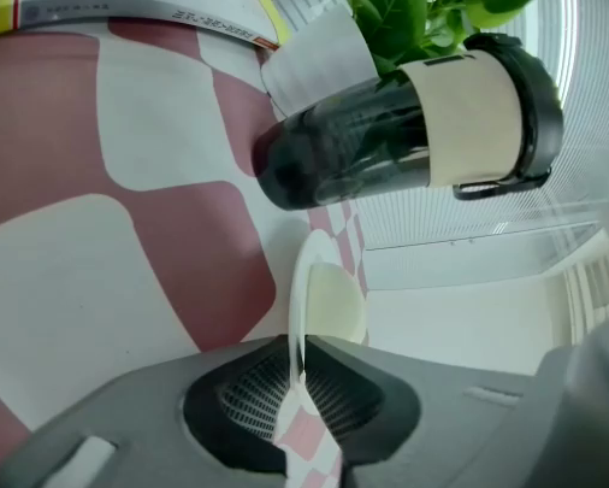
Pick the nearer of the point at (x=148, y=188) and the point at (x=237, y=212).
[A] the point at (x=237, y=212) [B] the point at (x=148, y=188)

B

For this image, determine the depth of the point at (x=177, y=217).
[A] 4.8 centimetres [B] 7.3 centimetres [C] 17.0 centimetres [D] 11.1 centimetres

B

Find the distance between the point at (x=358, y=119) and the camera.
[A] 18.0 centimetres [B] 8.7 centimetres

B

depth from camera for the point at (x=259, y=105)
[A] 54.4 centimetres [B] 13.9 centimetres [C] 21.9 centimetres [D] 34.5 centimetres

B

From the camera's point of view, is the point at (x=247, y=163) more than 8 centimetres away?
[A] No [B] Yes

B

